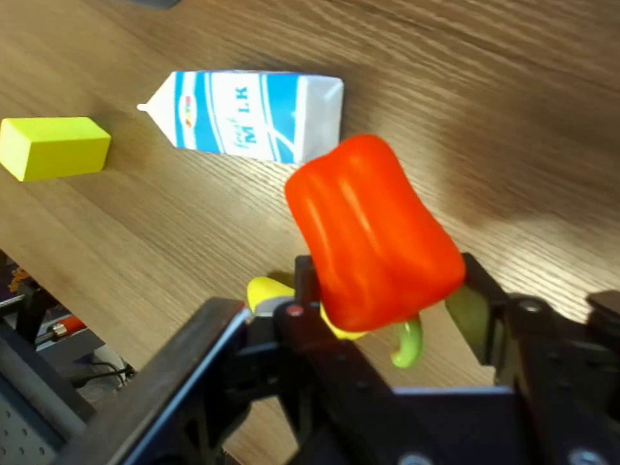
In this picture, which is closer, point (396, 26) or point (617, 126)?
point (617, 126)

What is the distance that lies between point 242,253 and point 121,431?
0.683 ft

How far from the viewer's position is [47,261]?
39.7 centimetres

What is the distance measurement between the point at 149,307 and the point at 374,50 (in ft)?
0.77

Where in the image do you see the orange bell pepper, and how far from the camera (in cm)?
(365,219), 14.5 cm

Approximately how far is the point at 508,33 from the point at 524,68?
16mm

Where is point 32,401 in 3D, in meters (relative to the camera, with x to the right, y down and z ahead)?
(-0.245, 0.150, 0.417)

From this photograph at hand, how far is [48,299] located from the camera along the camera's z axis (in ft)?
1.51

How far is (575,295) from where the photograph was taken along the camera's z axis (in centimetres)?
20.4

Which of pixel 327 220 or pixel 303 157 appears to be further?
pixel 303 157

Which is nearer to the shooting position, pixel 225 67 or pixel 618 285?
pixel 618 285

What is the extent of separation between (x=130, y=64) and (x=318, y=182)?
0.707ft

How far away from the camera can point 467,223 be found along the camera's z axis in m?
0.22

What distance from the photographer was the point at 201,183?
0.29 metres

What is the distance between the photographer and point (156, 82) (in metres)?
0.30

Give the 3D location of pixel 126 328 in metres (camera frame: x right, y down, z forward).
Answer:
(-0.141, 0.074, 0.362)

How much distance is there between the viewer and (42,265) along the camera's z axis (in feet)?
1.31

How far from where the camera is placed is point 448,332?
0.24m
